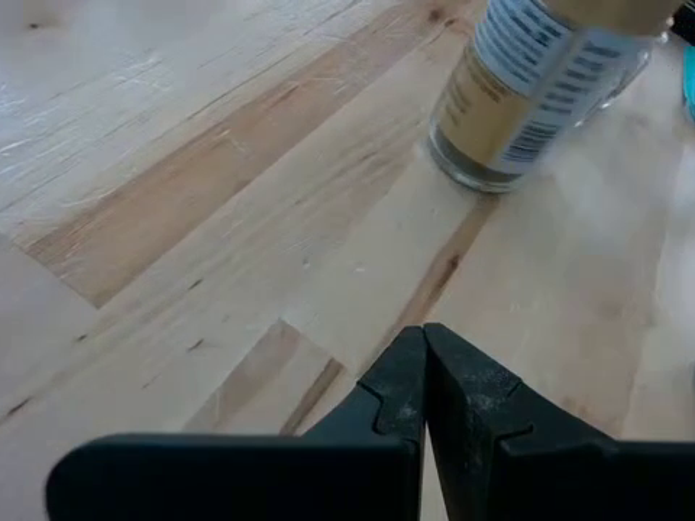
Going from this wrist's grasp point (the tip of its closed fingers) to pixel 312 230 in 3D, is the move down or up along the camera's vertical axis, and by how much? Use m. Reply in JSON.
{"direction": "up", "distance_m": 0.032}

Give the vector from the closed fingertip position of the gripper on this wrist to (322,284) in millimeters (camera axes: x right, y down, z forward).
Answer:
(-26, -11, 67)

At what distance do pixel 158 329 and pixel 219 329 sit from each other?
0.060 ft

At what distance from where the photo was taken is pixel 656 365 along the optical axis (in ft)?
0.666

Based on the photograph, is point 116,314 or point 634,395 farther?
point 634,395

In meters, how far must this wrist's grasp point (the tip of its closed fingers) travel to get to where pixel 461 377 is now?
0.034

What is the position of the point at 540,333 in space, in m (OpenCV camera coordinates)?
(0.082, 0.031, 0.193)

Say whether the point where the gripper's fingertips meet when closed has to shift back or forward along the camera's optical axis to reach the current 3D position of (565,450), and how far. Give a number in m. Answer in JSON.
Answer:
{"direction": "back", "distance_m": 0.069}

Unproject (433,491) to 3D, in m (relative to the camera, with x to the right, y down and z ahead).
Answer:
(0.028, 0.075, 0.149)

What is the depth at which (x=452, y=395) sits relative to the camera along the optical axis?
0.076m

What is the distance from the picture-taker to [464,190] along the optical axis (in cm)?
22.3

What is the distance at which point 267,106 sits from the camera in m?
0.214

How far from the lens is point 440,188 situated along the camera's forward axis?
0.719 feet

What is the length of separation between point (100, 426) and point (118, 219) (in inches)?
2.73

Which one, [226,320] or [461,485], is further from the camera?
[226,320]

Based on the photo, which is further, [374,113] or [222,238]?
[374,113]

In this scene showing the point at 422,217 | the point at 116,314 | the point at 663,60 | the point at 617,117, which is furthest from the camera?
the point at 663,60

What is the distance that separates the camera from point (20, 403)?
131 mm

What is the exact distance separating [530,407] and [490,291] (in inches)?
5.41

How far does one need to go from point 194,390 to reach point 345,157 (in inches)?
4.65

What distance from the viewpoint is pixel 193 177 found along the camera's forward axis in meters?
0.183

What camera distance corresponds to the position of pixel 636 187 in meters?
0.269

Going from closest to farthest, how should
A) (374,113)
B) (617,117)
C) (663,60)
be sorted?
(374,113), (617,117), (663,60)

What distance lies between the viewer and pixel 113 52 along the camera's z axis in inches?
8.00

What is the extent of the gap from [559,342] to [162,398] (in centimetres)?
15.4

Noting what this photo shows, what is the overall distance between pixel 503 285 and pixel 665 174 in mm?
171

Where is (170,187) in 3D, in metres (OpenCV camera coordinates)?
(-0.066, -0.027, 0.178)
